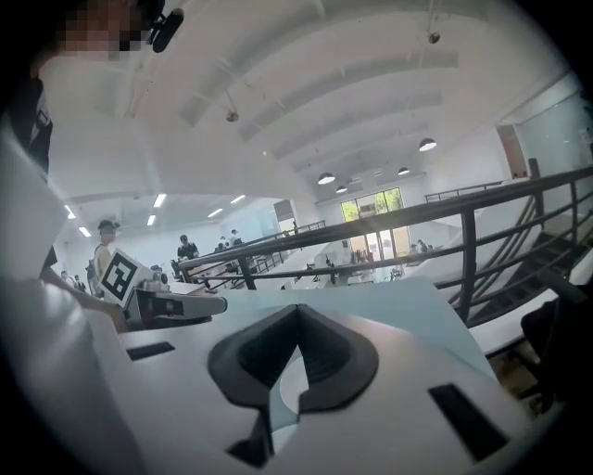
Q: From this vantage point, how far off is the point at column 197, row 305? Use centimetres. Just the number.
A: 14.9
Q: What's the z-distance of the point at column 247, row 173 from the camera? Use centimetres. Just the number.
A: 372.3
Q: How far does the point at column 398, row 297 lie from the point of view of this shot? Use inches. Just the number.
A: 15.1
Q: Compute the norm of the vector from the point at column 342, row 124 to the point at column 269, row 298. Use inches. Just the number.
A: 207.1
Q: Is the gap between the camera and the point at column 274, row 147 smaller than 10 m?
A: Yes
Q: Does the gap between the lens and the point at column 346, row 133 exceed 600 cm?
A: No
